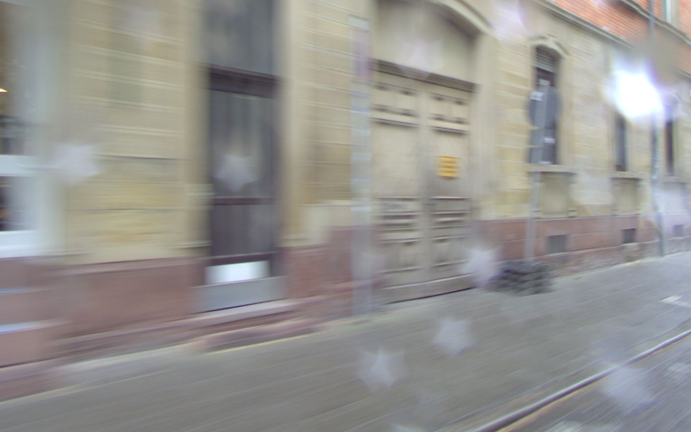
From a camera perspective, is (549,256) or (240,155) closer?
(240,155)

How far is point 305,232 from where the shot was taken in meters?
5.34

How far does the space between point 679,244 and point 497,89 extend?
312 inches

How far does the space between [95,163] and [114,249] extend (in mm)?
677

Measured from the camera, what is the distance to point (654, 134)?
11.6 m

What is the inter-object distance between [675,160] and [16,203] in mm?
14490

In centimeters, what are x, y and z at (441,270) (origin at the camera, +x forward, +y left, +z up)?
(707, -135, -72)

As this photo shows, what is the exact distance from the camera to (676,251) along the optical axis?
12.1 metres

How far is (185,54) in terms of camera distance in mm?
4564

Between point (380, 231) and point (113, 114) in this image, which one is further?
point (380, 231)

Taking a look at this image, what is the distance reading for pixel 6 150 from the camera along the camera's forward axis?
4.21 metres

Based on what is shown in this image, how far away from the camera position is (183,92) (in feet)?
14.8

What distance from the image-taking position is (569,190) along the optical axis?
8.99 metres

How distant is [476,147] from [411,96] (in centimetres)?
149

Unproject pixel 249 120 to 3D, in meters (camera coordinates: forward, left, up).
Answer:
(6.12, 1.15, 1.11)

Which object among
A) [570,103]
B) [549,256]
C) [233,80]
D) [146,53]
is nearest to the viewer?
[146,53]

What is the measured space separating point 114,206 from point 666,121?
13924 mm

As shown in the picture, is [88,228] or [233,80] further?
[233,80]

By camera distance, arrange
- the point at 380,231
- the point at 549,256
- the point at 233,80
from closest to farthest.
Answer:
1. the point at 233,80
2. the point at 380,231
3. the point at 549,256

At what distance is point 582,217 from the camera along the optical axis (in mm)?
9134

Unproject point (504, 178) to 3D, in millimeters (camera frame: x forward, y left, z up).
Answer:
(7703, -2449, 555)

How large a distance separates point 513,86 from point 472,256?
106 inches

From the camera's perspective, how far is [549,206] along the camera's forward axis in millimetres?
8559
